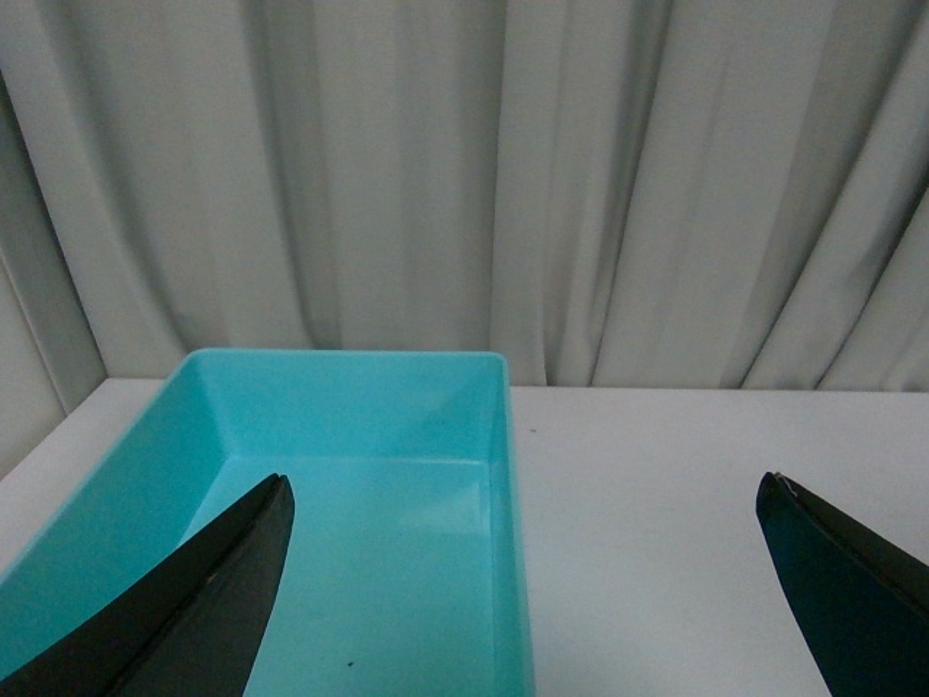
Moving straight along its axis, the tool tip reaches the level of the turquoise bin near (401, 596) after 16.8 centimeters.
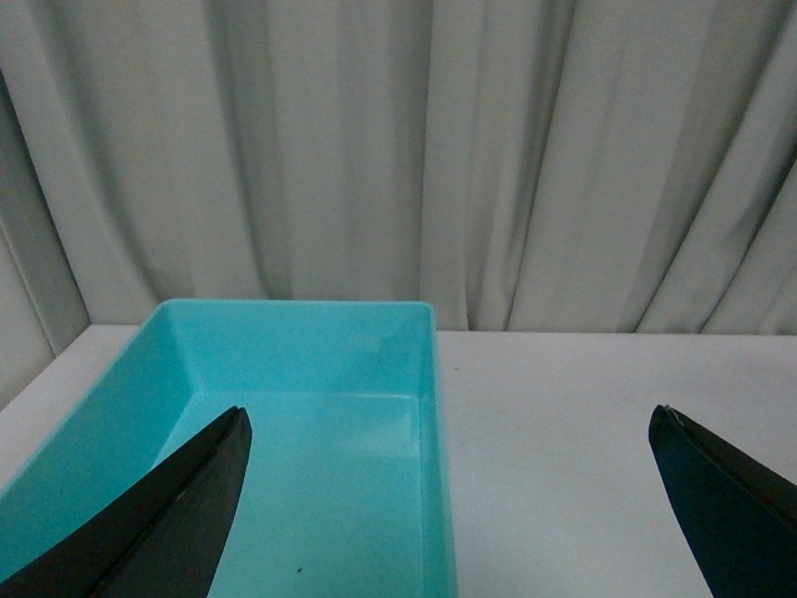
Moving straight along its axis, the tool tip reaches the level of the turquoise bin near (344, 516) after 16.3 centimeters.
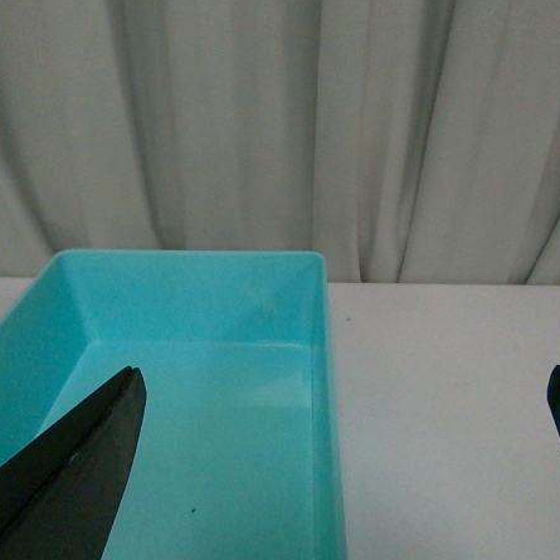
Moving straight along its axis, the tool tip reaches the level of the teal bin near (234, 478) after 15.9 centimeters.
